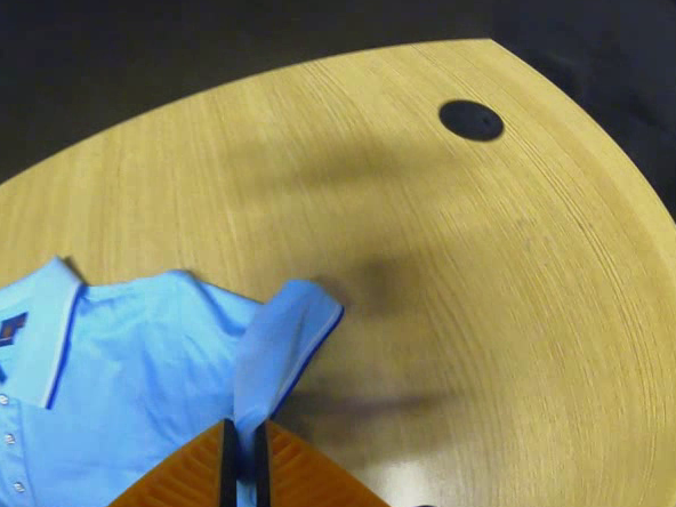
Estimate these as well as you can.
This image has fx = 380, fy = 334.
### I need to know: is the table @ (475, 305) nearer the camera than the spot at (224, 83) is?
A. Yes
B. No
A

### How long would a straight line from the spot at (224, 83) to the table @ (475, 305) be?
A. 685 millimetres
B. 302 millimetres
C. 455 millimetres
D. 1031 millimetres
B

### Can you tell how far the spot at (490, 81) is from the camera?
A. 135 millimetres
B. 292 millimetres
B

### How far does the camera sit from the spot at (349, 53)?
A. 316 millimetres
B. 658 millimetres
A

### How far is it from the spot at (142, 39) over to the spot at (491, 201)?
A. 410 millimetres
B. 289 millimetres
B

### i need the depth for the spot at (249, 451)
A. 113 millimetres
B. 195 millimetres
A

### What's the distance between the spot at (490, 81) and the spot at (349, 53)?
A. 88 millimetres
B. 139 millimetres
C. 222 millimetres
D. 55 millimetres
B

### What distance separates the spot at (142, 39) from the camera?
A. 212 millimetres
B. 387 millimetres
A

